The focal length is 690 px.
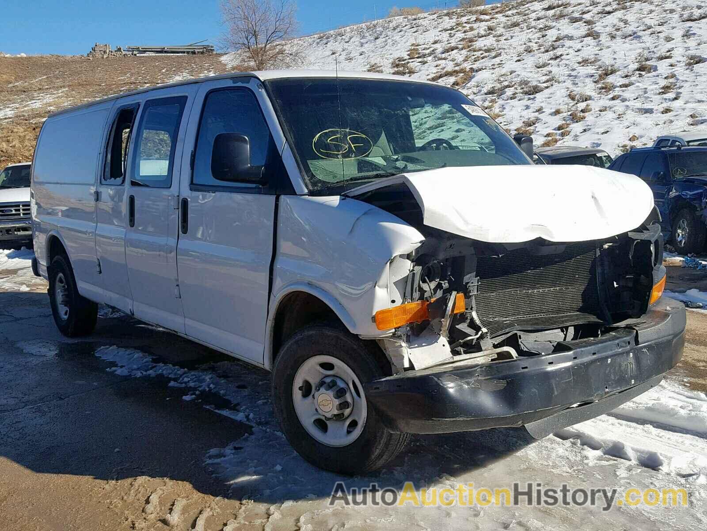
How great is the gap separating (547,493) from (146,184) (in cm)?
348

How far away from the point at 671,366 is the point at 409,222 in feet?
5.68

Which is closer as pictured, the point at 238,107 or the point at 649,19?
the point at 238,107

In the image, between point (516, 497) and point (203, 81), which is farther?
point (203, 81)

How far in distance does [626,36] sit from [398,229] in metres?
32.8

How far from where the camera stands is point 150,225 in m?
5.07

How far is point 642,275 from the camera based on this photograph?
380cm

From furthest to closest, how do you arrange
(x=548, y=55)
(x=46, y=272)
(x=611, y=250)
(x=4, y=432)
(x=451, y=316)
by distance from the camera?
(x=548, y=55)
(x=46, y=272)
(x=4, y=432)
(x=611, y=250)
(x=451, y=316)

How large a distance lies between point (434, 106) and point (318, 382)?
2.19m

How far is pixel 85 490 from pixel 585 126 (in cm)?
2234

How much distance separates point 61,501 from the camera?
3.63 meters

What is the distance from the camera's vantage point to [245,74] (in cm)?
438

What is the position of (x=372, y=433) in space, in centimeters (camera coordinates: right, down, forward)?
(9, 84, 345)

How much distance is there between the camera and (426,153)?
4.35m

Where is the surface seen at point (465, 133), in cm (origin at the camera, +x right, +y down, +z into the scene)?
(77, -90, 475)

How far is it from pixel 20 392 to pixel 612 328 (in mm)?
4390

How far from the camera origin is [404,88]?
4.77 metres

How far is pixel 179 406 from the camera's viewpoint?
16.2 ft

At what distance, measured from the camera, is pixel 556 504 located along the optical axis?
3.38m

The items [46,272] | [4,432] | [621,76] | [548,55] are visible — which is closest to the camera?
[4,432]

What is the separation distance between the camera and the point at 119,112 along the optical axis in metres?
5.88

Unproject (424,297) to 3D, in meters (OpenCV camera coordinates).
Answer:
(0.34, 0.15, 3.27)

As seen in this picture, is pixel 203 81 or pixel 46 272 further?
pixel 46 272
